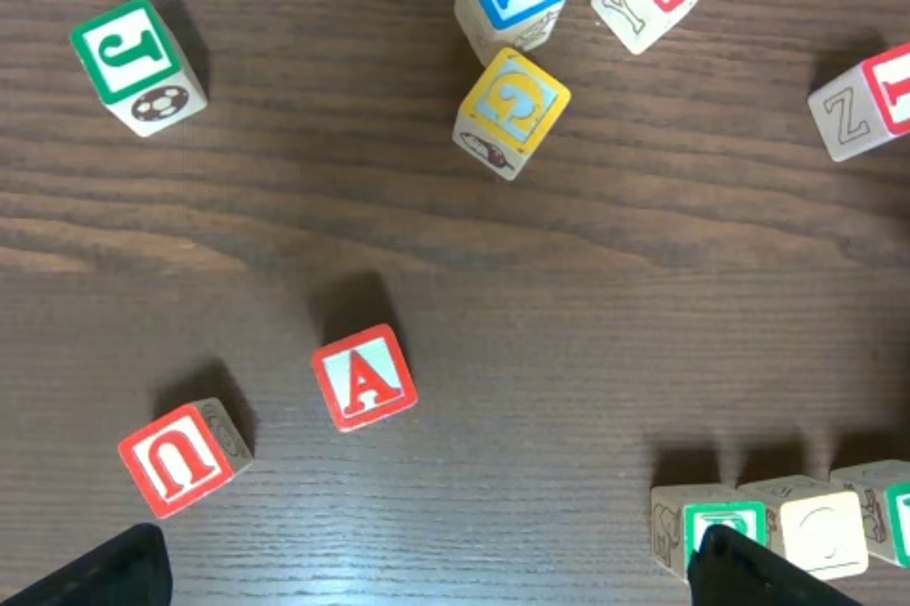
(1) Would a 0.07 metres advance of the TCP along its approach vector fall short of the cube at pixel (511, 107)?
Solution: Yes.
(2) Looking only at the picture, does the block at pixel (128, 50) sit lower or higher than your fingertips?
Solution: Higher.
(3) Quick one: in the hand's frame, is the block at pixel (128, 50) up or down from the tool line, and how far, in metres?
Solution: Up: 0.070 metres.
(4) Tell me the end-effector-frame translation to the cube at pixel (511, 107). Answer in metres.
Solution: Right: 0.031 metres, then up: 0.051 metres, then forward: 0.160 metres.
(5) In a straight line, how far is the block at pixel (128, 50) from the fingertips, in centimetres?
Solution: Approx. 20.5 centimetres.
